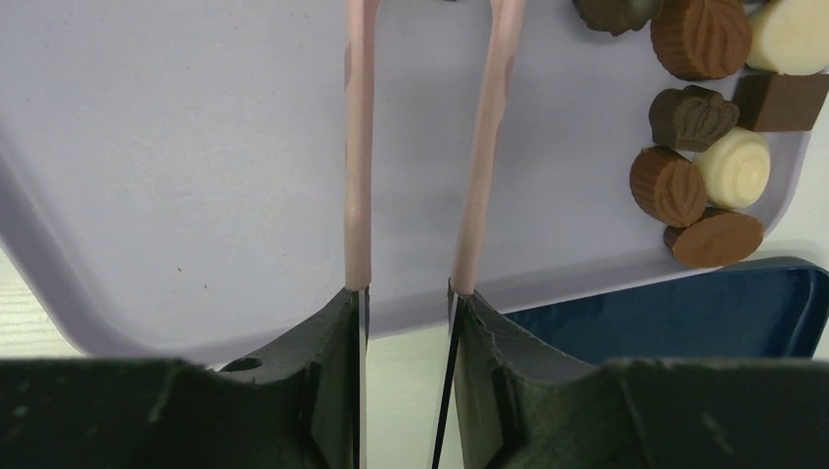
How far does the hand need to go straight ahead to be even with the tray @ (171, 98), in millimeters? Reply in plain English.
Moving straight along its axis, the tool tip reaches the level of the tray @ (171, 98) after 47 millimeters.
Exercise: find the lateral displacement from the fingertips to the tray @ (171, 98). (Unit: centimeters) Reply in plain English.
The arm's lateral step to align the jaws with the tray @ (171, 98) is 8.2 centimeters left.
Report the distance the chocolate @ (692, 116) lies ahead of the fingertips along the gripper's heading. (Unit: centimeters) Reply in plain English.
The gripper's remaining advance to be level with the chocolate @ (692, 116) is 4.9 centimeters.
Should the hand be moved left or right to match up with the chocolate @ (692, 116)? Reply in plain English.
With respect to the fingers, the chocolate @ (692, 116) is located on the right.
